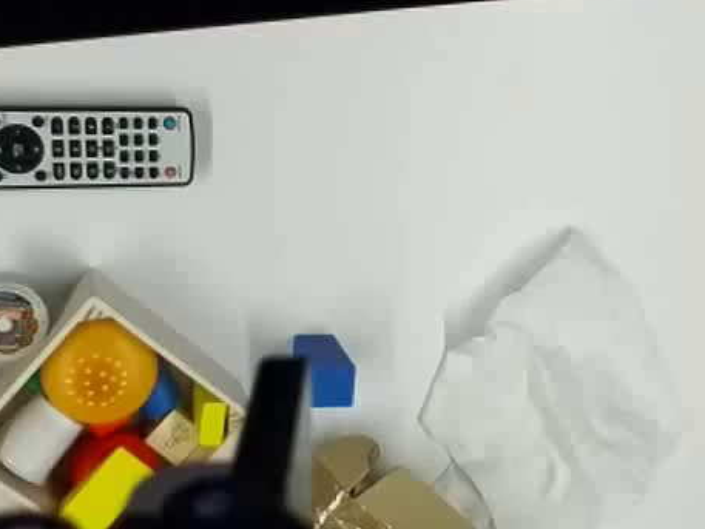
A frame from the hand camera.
Is it the point at (298, 495) or the point at (452, 446) that's farther from the camera?
the point at (452, 446)
Is it the point at (630, 472) or the point at (438, 76) that's farther from the camera?
the point at (630, 472)
What's the depth to the crumpled white tissue at (556, 395)?
82 centimetres
Looking at this photo, what's the depth of the point at (242, 269)?
74 centimetres
What's the camera's distance to the point at (307, 224)?
74 centimetres
Calculate the distance from the crumpled white tissue at (556, 395) to the point at (452, 446).
9 centimetres
Next, the distance between the point at (630, 472) and the point at (438, 76).
34 centimetres
